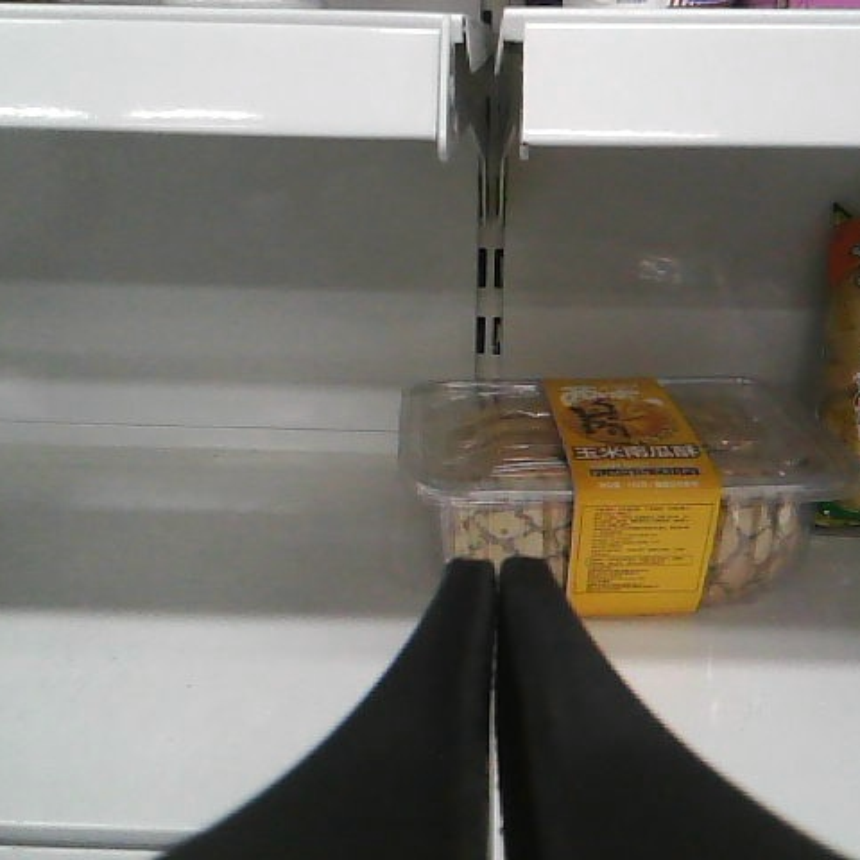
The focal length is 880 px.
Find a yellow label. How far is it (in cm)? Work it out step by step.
Location: (617, 486)
Edges: (573, 502), (721, 485)
Size in the image = sqrt((721 - 573)**2 + (502 - 485)**2) = 149 px
Physical size ~ 7.4 cm
Depth = focal length * physical size / size in the image = 880 * 7.4 / 149 = 43.7 cm
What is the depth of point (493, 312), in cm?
62.4
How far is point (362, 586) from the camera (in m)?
0.502
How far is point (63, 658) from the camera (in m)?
0.444
